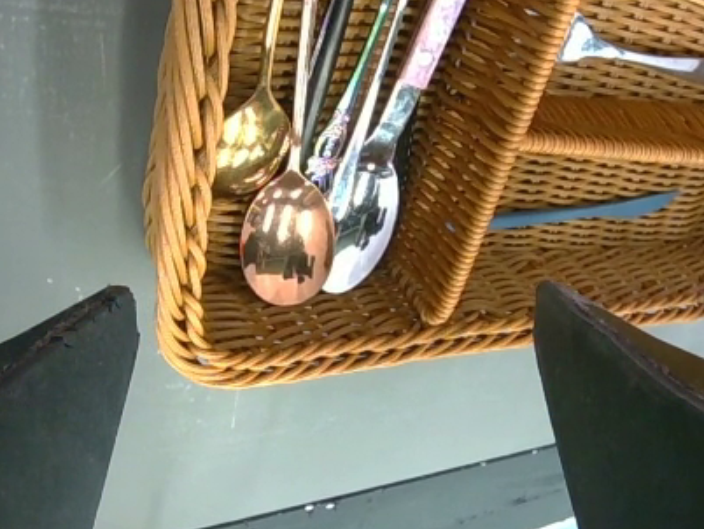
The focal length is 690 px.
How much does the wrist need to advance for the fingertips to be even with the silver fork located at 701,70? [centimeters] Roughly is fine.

21cm forward.

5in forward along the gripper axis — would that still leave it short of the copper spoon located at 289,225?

no

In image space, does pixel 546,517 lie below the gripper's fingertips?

Yes.

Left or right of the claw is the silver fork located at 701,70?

The silver fork located at 701,70? right.

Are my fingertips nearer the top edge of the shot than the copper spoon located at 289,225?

No.

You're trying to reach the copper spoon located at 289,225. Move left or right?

Left, no doubt.

